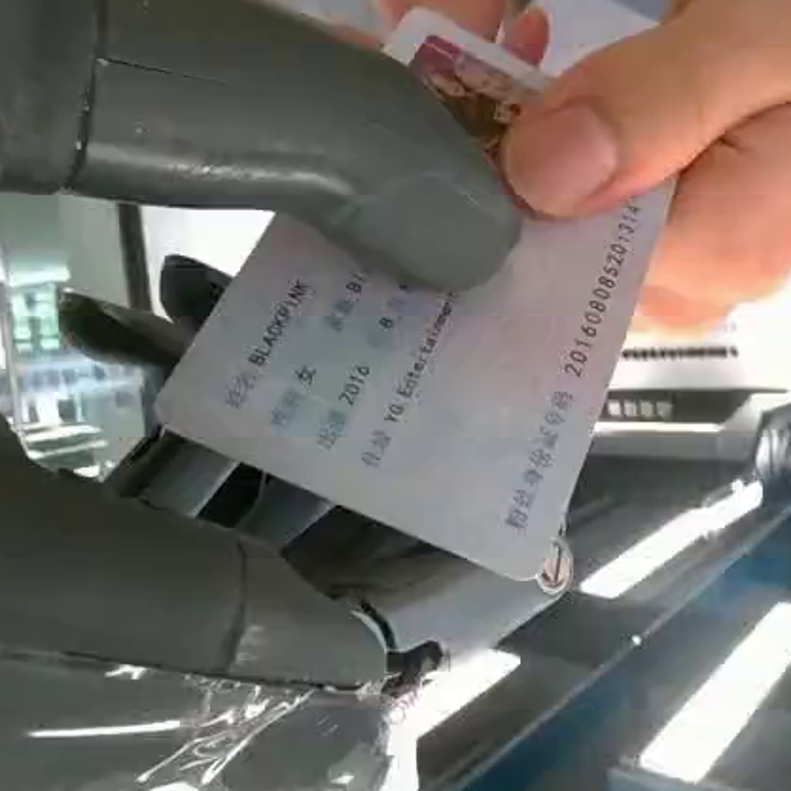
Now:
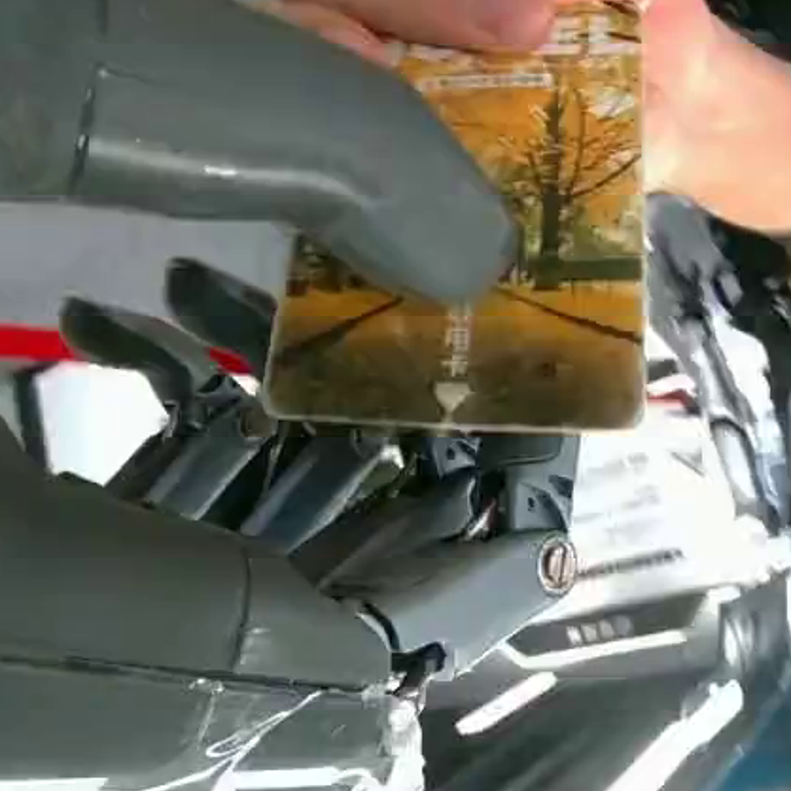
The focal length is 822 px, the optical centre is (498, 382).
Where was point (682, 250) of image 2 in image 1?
out of view
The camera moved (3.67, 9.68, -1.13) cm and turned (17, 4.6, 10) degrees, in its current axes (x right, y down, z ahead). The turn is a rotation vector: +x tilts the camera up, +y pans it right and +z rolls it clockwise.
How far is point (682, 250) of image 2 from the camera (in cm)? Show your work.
Same point in image 1: out of view, so can't triangulate
Estimated depth ≈ 238.9 cm
